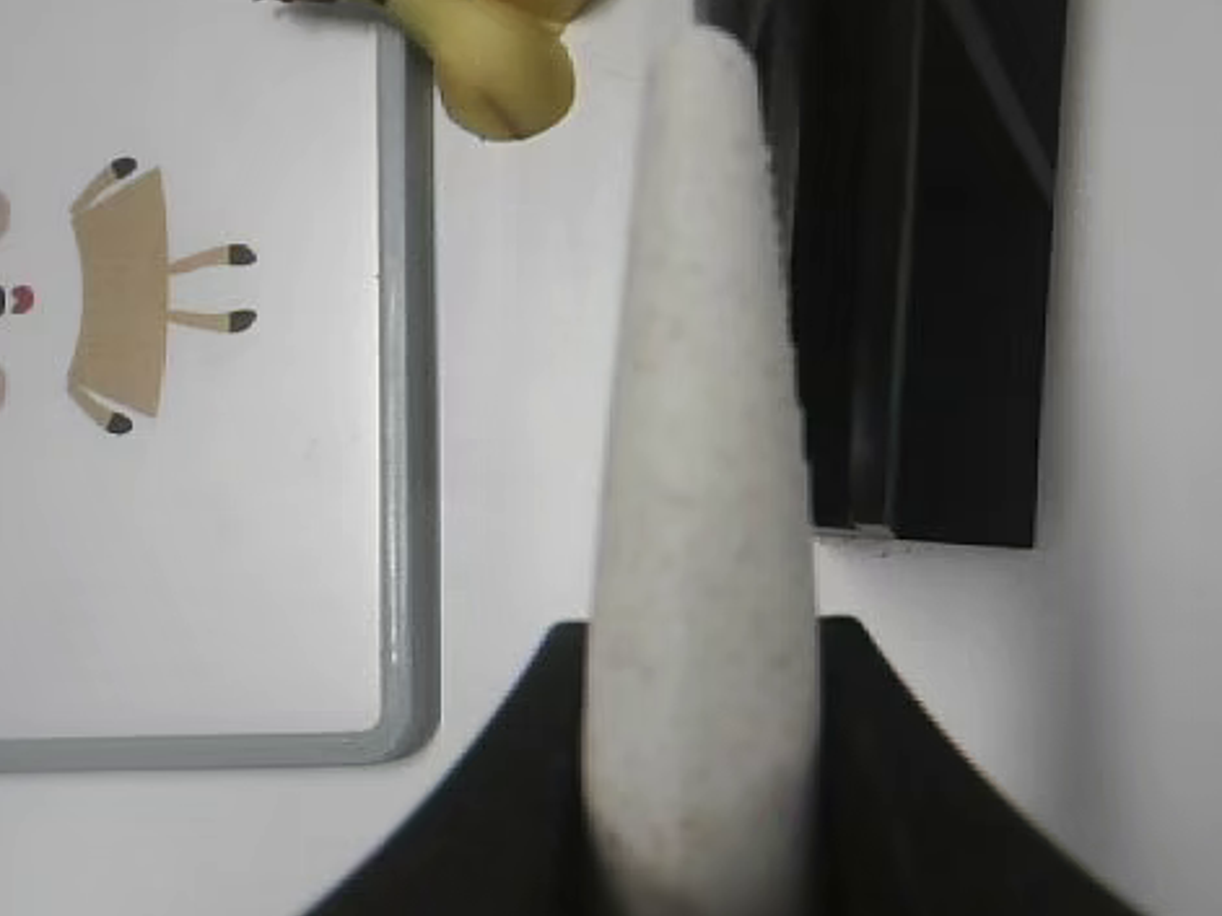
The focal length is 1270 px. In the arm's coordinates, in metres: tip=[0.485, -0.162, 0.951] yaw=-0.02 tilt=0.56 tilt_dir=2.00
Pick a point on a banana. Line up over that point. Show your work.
Banana: at (504, 73)
Where the gripper would land: (894, 616)
Offset right in the picture: about -0.089 m
Offset up in the picture: about 0.127 m
Picture right, in the arm's axes = (cos(yaw), sin(yaw)) = (cos(-0.02), sin(-0.02)) = (1.000, -0.020)
Picture up, in the arm's axes = (-sin(yaw), cos(yaw)) = (0.020, 1.000)
Move = offset right * picture right + offset up * picture up = -0.089 * (1.000, -0.020) + 0.127 * (0.020, 1.000) = (-0.086, 0.129) m
New position = tip + move = (0.485, -0.162) + (-0.086, 0.129) = (0.399, -0.033) m
Length of the move = sqrt((-0.086)^2 + 0.129^2) = 0.155 m
Lined up before moving (within 0.02 m)? 0.155 >= 0.02, so no
